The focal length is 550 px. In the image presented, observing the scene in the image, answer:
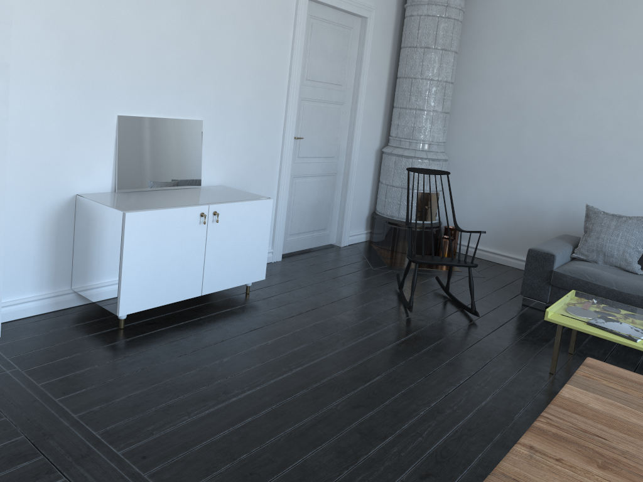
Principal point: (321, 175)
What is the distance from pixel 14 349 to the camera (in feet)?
9.56

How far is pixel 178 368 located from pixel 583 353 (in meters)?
2.63

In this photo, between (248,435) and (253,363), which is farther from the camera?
(253,363)

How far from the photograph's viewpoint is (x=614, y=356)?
371 centimetres

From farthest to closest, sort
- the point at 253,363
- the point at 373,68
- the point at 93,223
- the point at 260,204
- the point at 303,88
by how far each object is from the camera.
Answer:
the point at 373,68
the point at 303,88
the point at 260,204
the point at 93,223
the point at 253,363

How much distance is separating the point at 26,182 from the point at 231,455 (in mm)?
1974

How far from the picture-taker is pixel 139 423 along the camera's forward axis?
240 centimetres

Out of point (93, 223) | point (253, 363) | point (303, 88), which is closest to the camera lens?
point (253, 363)

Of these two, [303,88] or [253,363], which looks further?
[303,88]

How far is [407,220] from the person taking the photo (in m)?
4.49

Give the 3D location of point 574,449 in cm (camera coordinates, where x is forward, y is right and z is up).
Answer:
(131, 60, -65)

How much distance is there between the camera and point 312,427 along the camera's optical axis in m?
2.51

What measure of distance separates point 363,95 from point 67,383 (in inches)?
153

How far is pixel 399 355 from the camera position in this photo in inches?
132

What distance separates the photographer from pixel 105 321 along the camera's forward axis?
3.38m

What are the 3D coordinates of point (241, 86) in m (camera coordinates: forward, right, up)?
(4.37, -0.63, 0.70)

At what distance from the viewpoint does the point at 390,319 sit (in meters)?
3.93

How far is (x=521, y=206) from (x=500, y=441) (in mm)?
3471

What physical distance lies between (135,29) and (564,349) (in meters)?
3.55

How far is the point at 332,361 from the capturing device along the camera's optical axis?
3.18m

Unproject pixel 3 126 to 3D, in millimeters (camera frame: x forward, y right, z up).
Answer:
(2868, -1650, 252)

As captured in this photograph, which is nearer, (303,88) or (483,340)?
(483,340)

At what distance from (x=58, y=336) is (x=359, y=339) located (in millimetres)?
1783
